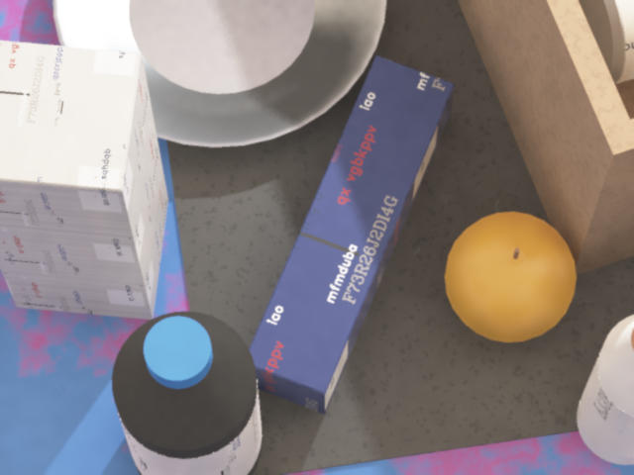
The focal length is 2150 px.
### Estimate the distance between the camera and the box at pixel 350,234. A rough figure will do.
Around 111 cm

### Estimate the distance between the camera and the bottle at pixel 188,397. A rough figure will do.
Around 97 cm

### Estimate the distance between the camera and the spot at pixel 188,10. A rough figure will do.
Around 119 cm

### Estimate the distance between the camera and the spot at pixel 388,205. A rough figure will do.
Around 112 cm

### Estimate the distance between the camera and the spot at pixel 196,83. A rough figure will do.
Around 118 cm

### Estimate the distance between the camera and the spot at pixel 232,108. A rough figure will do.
Around 117 cm

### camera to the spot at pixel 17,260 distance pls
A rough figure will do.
Around 107 cm

